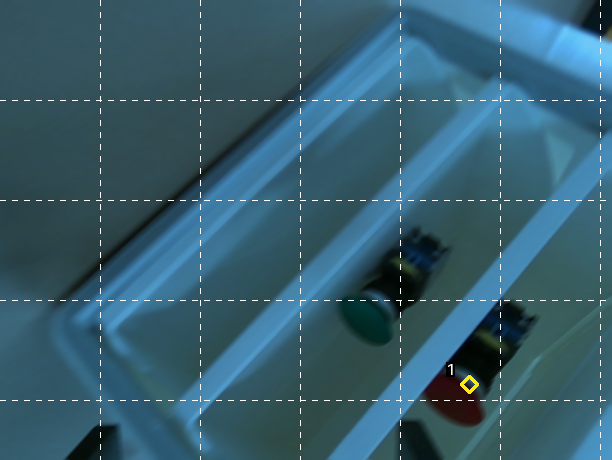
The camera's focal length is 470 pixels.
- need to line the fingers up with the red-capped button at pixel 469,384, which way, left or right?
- Right
